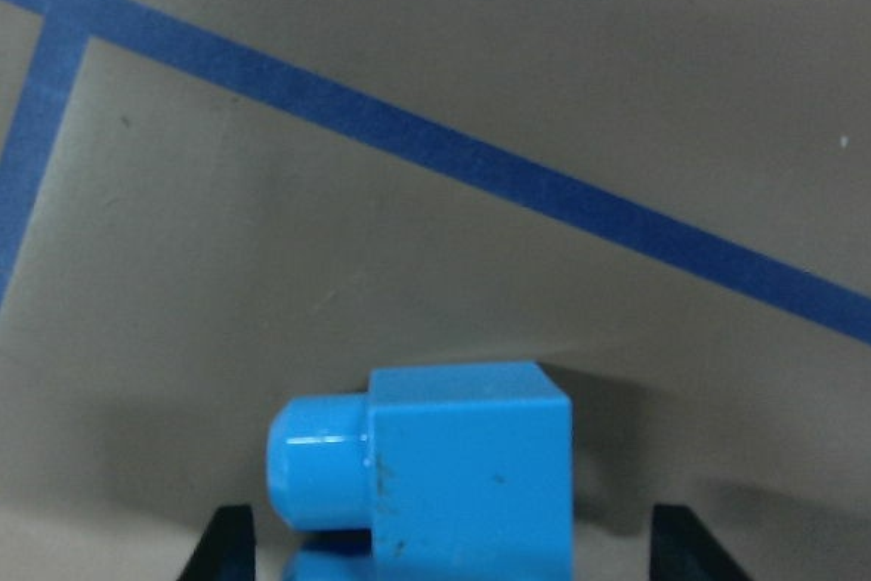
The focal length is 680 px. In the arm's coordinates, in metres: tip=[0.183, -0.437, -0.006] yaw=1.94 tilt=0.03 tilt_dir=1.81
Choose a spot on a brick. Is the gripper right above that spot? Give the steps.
Brick: pixel (445, 495)
Going straight down, the gripper lands at: (457, 521)
Offset right in the image ≈ -0.006 m
Offset up in the image ≈ 0.025 m
Image right, in the arm's axes = (cos(yaw), sin(yaw)) = (cos(1.94), sin(1.94)) = (-0.361, 0.933)
Image up, in the arm's axes = (-sin(yaw), cos(yaw)) = (-0.933, -0.361)
Move = offset right · image right + offset up · image up = -0.006 · (-0.361, 0.933) + 0.025 · (-0.933, -0.361) = (-0.021, -0.015) m
Target = tip + move = (0.183, -0.437) + (-0.021, -0.015) = (0.162, -0.452) m
Distance to move = √((-0.021)² + (-0.015)²) = 0.026 m
Lined up (within 0.02 m)? 0.026 ≥ 0.02, so no
